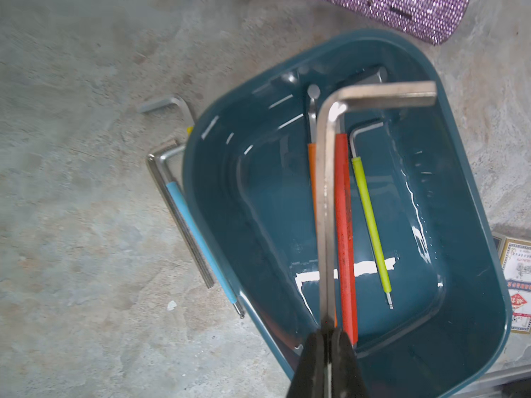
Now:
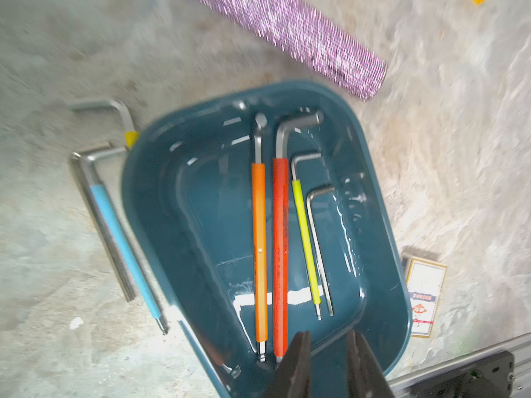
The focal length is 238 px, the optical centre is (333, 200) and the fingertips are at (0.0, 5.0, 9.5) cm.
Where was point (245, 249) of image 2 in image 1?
[307, 234]
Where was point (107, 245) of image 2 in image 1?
[185, 237]
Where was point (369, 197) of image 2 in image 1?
[449, 168]
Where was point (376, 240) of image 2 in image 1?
[459, 220]
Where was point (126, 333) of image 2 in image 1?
[211, 315]
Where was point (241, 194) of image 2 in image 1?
[301, 177]
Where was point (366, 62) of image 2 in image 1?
out of view
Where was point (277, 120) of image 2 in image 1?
[331, 89]
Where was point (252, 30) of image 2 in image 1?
out of view
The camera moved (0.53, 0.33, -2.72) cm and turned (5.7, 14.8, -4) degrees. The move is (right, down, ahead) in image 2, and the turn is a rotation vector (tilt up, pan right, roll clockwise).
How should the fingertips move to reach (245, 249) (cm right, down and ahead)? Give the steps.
Match in image 1: (307, 234)
Lens distortion: small
Corrected for the turn = (307, 234) rotated by (-5.7, -14.8, 4) degrees = (237, 258)
Parallax in y = 258 - 249 = 9 px, too small to triangulate
Depth ≈ 22.1 cm
Right of the camera ≈ -8.2 cm
Down from the camera ≈ 4.3 cm
Offset = (right, down, depth) - fingertips = (-8.2, 4.3, 22.1) - (0.0, 5.0, 9.5) = (-8.2, -0.7, 12.6) cm
Between the fingers? no
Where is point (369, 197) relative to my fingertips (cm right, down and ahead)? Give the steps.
Match in image 1: (449, 168)
Lens distortion: small, but non-square pixels can throw off triangulation
Depth ≈ 20.7 cm
Right of the camera = (x - centre x) × depth / focal length = (369 - 333) × 20.7 / 238 = 3.1 cm
Down from the camera = (y - centre y) × depth / focal length = (197 - 200) × 20.7 / 238 = -0.3 cm
Offset = (right, down, depth) - fingertips = (3.1, -0.3, 20.7) - (0.0, 5.0, 9.5) = (3.1, -5.3, 11.2) cm
Between the fingers? no
